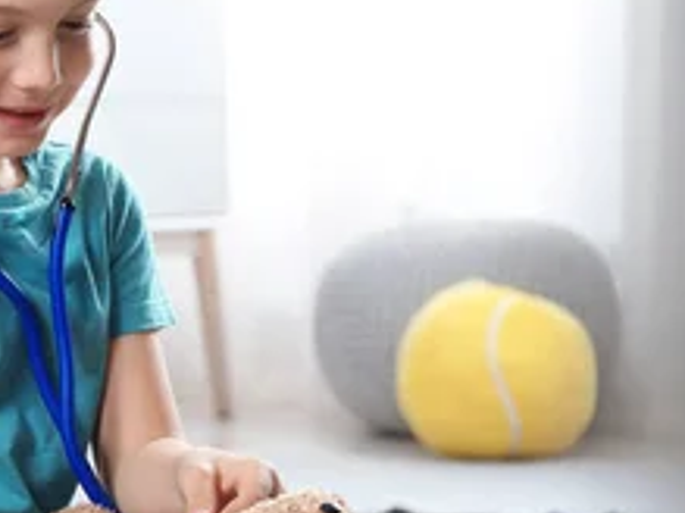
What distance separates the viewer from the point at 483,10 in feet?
12.4

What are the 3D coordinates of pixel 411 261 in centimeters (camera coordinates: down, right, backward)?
(1, 10, -365)

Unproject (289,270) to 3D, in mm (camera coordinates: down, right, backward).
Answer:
(23, -86, -4112)

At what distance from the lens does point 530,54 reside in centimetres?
372

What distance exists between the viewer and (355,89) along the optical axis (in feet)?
12.9

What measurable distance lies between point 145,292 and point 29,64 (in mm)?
205

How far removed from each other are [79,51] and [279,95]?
2.81 m

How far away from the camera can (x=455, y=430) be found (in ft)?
11.1

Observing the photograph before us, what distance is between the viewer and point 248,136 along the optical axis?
4.13m

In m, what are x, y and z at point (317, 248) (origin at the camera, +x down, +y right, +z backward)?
(-0.01, -0.04, -3.93)

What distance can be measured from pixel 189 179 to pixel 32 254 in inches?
104

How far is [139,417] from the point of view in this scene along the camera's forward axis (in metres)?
1.38

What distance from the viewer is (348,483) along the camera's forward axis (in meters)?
3.11

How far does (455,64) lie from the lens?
12.5 ft

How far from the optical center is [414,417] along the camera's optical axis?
3464 millimetres

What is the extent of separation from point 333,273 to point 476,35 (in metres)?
0.41

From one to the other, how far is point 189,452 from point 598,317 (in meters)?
2.19
